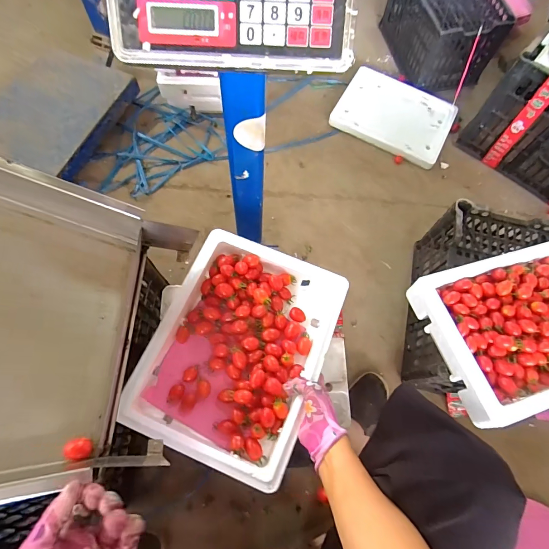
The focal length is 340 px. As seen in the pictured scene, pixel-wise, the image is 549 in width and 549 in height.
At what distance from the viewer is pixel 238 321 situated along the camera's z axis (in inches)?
22.60

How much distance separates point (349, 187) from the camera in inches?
39.65

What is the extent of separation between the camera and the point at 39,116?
0.907 meters

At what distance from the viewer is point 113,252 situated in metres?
0.512

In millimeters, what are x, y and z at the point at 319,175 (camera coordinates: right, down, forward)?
(131, -293, 1008)

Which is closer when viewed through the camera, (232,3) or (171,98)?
(232,3)

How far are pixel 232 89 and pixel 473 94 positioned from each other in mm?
1061

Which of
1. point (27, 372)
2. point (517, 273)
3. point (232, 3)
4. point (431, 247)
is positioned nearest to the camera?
point (232, 3)

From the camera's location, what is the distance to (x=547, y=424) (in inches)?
31.08

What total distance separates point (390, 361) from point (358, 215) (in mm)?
405

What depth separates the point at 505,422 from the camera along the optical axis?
0.526 metres

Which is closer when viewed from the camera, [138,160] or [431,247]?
[431,247]

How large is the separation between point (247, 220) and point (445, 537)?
0.566 metres

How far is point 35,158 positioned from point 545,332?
46.33 inches

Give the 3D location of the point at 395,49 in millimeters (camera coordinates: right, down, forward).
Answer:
(410, -762, 1160)

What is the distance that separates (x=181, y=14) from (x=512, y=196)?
3.416ft

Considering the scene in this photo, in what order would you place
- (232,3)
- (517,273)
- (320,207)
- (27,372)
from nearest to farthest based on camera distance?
(232,3)
(27,372)
(517,273)
(320,207)

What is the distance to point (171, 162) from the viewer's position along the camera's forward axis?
1.000 m

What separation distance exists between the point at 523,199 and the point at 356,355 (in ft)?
2.260

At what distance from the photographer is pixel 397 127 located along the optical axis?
1075mm

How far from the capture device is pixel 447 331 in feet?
1.935

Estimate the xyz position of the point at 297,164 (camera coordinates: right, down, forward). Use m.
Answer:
(0.067, -0.324, 1.008)

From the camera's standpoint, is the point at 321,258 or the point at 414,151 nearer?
the point at 321,258
